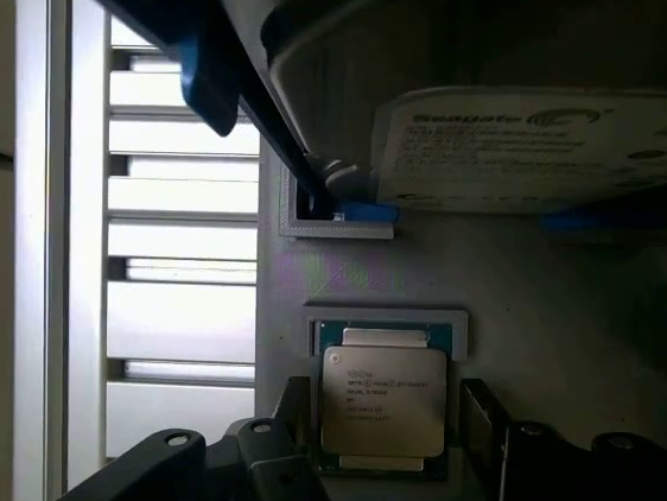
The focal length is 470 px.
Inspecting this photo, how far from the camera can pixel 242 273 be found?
17.7 centimetres

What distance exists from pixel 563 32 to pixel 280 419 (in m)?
0.102

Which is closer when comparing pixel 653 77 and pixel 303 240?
pixel 653 77

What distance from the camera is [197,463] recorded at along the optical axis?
94 mm

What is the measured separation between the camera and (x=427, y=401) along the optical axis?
15.2 cm

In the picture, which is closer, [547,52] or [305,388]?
[547,52]

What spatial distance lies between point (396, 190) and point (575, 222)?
0.243 feet

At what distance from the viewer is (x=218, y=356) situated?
177 mm

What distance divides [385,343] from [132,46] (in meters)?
0.144

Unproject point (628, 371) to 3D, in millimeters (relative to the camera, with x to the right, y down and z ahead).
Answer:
(106, 43, 162)

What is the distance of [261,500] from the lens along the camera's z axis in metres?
0.075

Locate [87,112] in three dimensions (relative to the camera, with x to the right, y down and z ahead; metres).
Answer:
(-0.093, -0.052, 0.179)

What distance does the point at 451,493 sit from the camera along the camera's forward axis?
0.510ft

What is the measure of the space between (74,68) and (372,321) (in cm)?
14.7

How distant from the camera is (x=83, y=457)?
0.592 ft

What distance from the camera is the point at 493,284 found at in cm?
16.4

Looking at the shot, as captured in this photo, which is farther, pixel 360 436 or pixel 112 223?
pixel 112 223

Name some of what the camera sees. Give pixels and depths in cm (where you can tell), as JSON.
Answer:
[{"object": "Seagate hard drive", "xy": [551, 144], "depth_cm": 6.5}, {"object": "blue bracket", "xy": [361, 213]}, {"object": "cpu", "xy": [385, 399], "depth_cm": 15.3}, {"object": "grey parts holder", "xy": [458, 321], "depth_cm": 15.5}]
